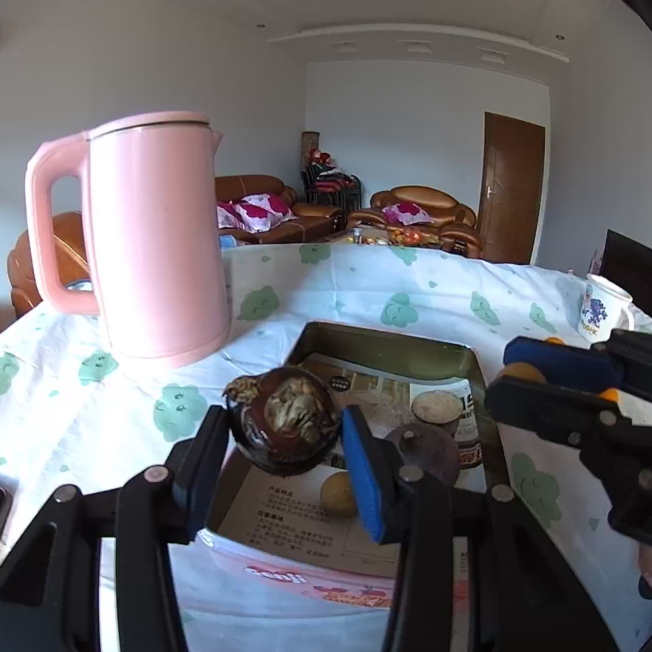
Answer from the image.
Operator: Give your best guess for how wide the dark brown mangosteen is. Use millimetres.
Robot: 38 millimeters
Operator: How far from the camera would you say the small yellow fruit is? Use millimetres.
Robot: 151 millimeters
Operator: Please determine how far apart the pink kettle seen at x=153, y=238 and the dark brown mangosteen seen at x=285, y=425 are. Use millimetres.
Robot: 198 millimeters
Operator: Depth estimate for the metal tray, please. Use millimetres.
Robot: 259 millimeters
